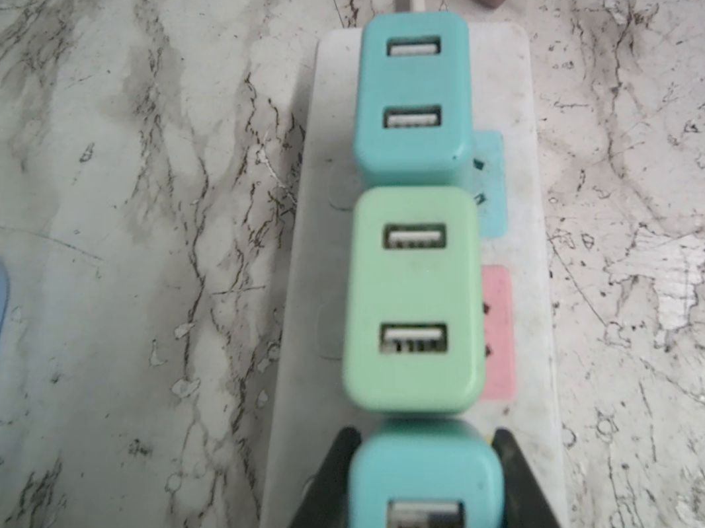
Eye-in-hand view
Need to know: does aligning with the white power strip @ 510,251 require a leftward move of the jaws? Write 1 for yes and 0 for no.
0
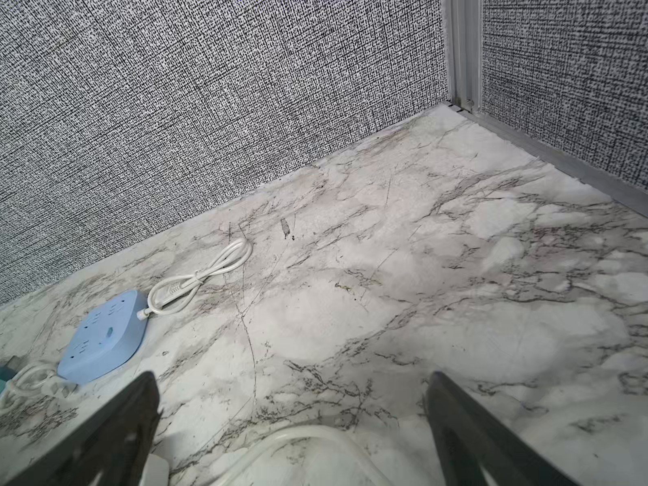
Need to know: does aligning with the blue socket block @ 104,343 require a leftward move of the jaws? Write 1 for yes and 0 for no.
1
